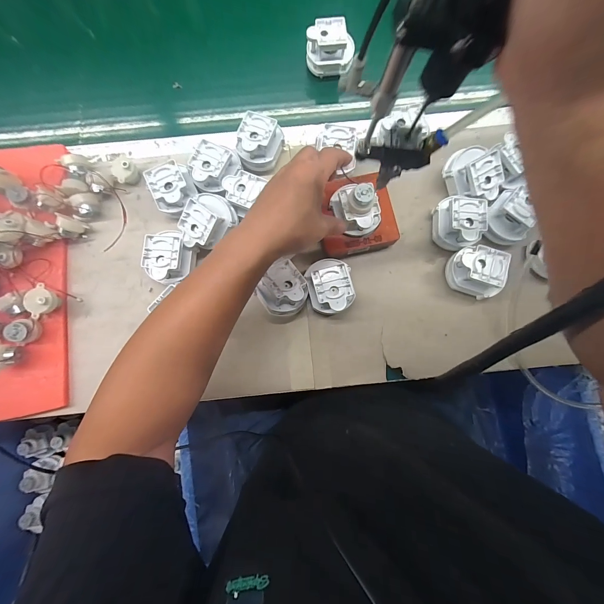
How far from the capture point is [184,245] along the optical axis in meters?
0.358

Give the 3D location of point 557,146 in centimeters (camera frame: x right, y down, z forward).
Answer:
(12.1, -7.4, 13.2)

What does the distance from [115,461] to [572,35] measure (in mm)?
334

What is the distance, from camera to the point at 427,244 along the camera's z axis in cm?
39.5

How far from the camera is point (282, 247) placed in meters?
0.257

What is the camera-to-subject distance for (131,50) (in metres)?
0.625

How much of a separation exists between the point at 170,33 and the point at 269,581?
0.946m

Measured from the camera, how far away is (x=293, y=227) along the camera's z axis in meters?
0.255

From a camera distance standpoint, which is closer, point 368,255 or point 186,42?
point 368,255

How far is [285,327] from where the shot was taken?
0.379 meters

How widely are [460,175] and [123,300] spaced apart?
0.485m

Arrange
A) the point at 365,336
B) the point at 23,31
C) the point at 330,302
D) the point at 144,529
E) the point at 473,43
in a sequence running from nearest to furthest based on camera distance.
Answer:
1. the point at 473,43
2. the point at 144,529
3. the point at 330,302
4. the point at 365,336
5. the point at 23,31

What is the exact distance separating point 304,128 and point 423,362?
0.382 m

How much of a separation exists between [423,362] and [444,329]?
5.5cm

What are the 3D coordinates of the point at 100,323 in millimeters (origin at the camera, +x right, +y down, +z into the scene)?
(-272, 30, 378)

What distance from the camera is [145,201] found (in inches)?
16.23

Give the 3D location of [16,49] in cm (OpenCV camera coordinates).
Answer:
(-60.6, -53.7, 59.3)

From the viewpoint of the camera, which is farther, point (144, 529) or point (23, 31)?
point (23, 31)

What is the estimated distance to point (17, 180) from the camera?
0.394 m

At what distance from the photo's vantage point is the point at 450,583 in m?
0.170

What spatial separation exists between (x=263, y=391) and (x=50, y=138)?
1.616 feet

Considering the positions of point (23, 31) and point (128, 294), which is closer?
point (128, 294)

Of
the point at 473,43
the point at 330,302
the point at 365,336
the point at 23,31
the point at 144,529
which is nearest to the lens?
the point at 473,43
